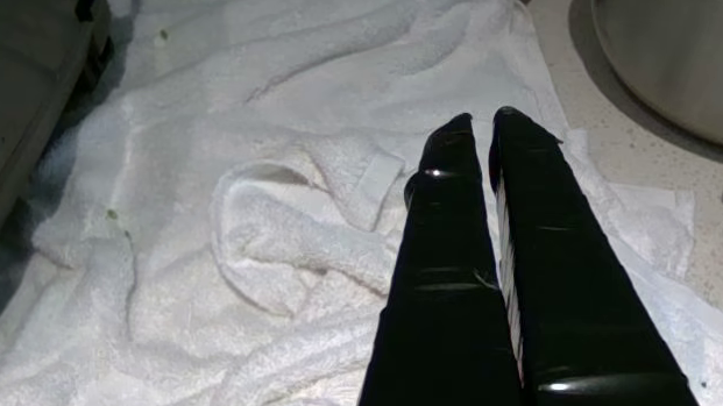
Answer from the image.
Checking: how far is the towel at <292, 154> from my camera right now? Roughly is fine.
0.41 m
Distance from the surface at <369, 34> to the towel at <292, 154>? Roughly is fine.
0.13 m
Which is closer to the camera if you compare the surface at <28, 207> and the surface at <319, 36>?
the surface at <28, 207>
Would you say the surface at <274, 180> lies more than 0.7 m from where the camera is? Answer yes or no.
no
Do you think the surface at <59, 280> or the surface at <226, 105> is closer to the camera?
the surface at <59, 280>
